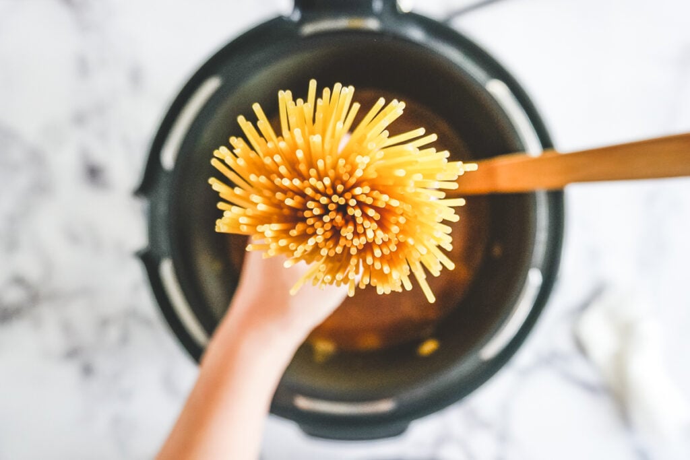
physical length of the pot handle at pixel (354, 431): 7.4 cm.
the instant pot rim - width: 29.5 cm.
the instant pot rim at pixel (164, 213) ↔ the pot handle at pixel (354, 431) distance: 20.5 cm.
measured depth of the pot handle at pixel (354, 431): 56.6 cm.
